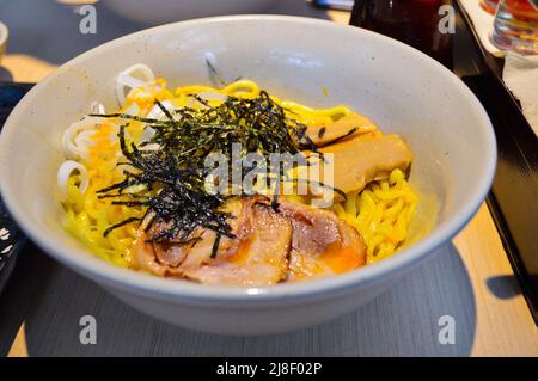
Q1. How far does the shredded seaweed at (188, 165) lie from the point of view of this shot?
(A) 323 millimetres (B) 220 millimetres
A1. A

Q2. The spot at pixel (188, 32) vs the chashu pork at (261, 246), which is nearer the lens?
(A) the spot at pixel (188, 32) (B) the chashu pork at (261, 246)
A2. B

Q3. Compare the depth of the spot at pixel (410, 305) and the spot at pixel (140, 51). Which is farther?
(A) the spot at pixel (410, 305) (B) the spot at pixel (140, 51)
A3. B

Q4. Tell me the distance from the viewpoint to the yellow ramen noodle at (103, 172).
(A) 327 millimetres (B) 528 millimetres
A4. A

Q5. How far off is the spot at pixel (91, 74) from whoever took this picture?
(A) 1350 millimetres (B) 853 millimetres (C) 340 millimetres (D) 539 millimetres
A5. C

